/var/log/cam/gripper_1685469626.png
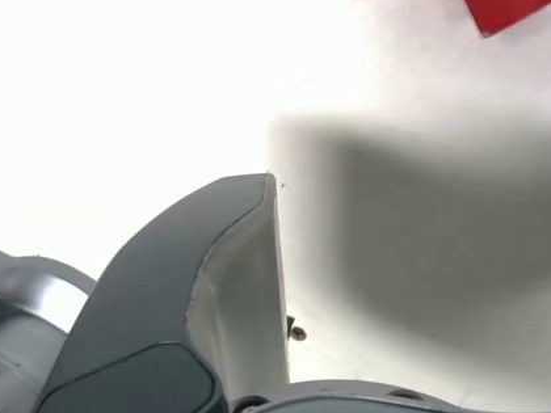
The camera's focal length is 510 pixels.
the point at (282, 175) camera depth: 0.22 m
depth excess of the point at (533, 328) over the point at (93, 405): 0.15 m
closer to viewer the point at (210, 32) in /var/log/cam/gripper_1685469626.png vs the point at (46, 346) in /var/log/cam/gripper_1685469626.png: The point at (210, 32) in /var/log/cam/gripper_1685469626.png
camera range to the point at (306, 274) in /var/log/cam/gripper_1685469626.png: 0.24 m
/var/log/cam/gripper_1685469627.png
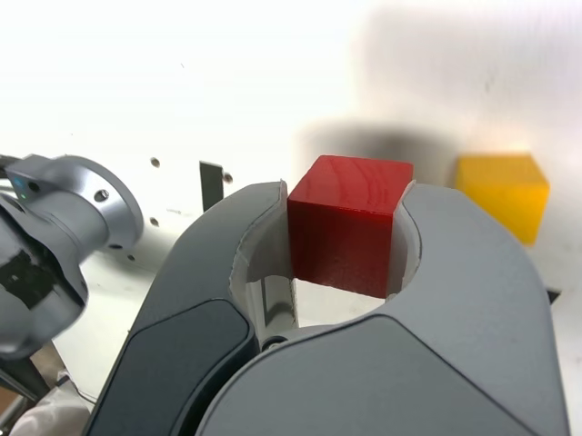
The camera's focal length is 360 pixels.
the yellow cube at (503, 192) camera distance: 0.19 m
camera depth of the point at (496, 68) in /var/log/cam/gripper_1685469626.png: 0.17 m
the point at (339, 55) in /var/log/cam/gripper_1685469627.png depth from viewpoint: 0.21 m
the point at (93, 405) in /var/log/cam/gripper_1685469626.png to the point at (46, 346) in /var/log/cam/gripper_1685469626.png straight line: 0.23 m
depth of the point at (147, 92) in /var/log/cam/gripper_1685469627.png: 0.26 m
